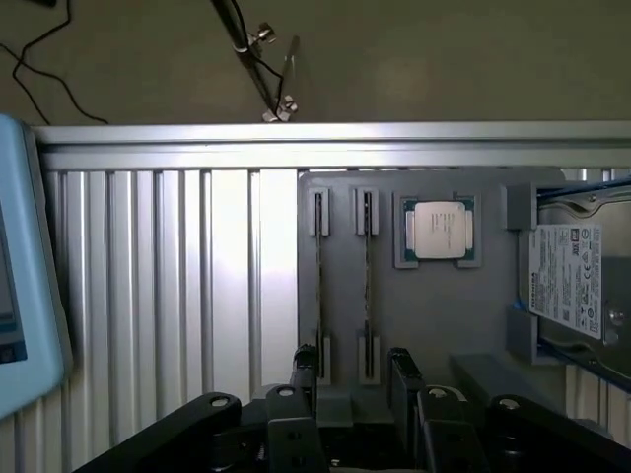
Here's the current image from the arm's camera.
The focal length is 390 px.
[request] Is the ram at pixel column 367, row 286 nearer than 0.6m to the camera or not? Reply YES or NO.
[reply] YES.
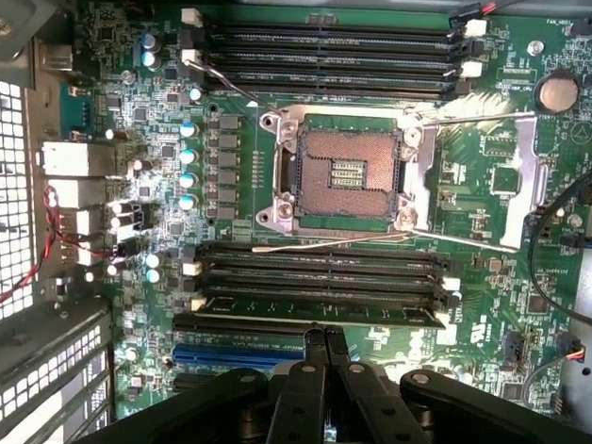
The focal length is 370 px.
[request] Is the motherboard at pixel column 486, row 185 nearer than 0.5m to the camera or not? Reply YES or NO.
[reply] YES.
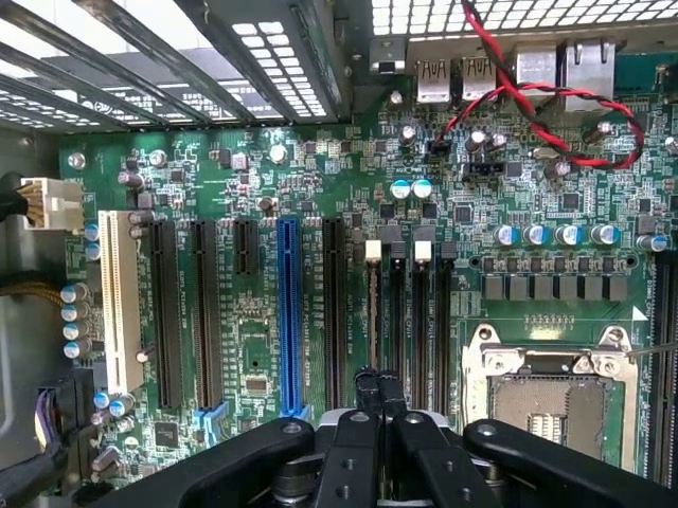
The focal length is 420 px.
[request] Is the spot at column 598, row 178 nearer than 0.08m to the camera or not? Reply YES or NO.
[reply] NO.
